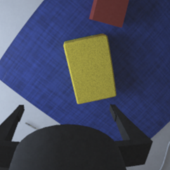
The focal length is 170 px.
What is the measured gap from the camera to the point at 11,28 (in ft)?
0.83

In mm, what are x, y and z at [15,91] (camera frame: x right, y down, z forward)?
(-124, 13, 293)

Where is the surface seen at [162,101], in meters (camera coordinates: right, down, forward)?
(0.155, 0.035, 0.325)

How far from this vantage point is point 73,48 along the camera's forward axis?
0.789 ft

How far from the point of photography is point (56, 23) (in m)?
0.26

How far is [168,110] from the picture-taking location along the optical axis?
335 mm

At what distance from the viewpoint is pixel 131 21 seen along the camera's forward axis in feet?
0.86

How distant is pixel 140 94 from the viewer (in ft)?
1.03

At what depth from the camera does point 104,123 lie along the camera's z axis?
33.3 cm

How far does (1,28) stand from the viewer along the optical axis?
0.25m

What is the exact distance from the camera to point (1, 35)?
0.25 metres

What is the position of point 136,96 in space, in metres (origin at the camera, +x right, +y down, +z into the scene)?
(0.097, 0.022, 0.315)
